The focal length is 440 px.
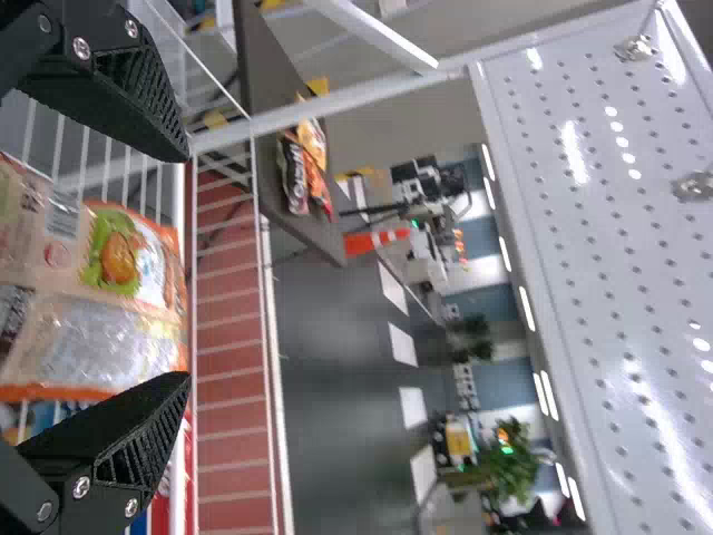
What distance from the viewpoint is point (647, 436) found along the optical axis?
0.300m

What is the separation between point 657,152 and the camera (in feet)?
1.202

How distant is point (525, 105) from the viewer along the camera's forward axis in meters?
0.413

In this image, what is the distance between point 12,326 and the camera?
22.9cm

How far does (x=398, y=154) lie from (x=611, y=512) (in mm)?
2385

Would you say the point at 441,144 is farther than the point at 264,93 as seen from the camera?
Yes

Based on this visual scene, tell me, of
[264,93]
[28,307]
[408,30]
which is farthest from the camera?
[408,30]

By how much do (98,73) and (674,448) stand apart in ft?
1.232

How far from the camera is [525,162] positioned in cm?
39.6

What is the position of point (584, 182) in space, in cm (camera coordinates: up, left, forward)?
(7.1, -19.2, 37.6)

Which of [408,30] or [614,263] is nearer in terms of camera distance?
[614,263]

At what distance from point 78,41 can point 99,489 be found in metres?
0.105

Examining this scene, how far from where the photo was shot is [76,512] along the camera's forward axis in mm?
95

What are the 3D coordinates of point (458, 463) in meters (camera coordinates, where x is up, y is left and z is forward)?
(-3.465, -1.689, 7.618)

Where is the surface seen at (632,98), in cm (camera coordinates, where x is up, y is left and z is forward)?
(14.8, -24.1, 38.7)

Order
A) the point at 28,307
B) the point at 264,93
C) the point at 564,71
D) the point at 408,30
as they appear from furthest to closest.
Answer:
the point at 408,30 → the point at 264,93 → the point at 564,71 → the point at 28,307

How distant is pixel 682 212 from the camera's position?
0.345m

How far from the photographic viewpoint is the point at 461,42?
1.948 m

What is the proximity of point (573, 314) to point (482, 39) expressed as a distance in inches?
75.97

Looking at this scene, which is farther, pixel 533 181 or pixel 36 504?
pixel 533 181

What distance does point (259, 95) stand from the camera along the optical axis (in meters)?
1.268

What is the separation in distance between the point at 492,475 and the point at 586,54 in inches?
324.87

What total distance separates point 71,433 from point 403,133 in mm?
2414
